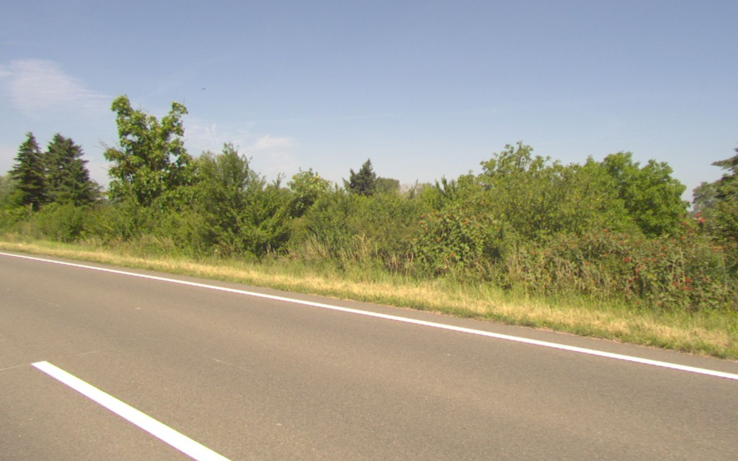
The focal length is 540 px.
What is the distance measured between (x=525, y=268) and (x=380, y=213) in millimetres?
4921

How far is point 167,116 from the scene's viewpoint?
22254 mm

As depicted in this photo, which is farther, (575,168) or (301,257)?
(575,168)

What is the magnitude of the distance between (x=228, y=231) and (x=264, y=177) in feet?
5.84

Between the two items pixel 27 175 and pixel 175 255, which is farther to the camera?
pixel 27 175

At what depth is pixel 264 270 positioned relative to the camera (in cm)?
1317

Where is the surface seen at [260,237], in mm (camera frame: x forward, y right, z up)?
(14655, -2907, -162)

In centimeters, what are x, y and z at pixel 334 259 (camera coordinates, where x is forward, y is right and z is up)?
(1267, -78, -66)

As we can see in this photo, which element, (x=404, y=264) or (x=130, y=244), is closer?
(x=404, y=264)

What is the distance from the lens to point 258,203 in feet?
49.1

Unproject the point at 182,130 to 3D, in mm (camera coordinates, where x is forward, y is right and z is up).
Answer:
(22908, -7887, 4144)

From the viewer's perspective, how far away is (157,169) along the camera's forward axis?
22605 mm

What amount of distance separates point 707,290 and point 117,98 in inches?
854

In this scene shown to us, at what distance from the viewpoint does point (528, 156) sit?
38.1 m

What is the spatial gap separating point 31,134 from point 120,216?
60.8m

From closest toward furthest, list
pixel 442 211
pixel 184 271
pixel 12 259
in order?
pixel 442 211 < pixel 184 271 < pixel 12 259

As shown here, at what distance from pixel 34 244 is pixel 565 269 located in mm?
22047

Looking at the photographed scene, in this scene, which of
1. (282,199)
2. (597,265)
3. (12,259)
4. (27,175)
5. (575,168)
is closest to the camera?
(597,265)

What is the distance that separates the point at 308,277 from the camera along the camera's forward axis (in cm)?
1229

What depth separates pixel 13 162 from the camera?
70538mm

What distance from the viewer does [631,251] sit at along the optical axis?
29.7 feet

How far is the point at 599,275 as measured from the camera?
8.82 m

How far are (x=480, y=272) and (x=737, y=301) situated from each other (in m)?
4.17
